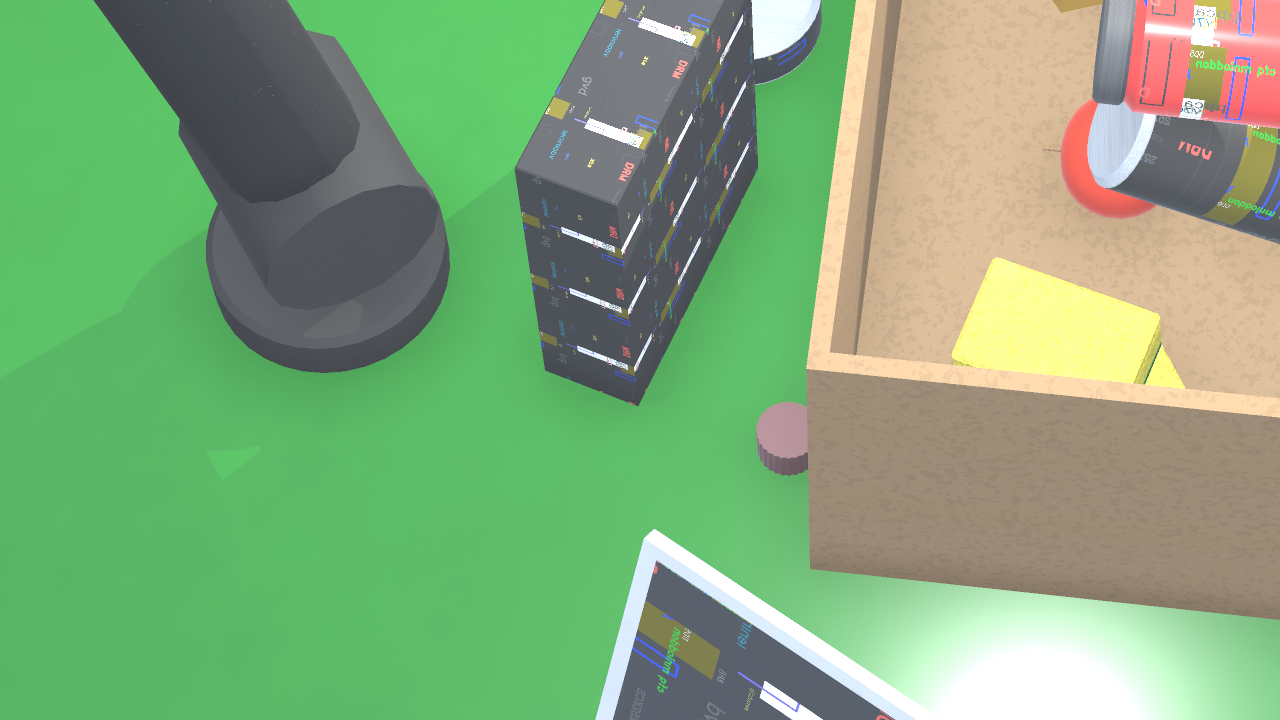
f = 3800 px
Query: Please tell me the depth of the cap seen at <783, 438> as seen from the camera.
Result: Approximately 6.3 ft.
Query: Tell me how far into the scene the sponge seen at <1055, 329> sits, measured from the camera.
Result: The sponge seen at <1055, 329> sits about 6.2 ft away.
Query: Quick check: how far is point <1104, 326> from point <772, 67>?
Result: About 0.8 ft apart.
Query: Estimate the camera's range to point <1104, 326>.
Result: Point <1104, 326> sits about 6.2 ft away.
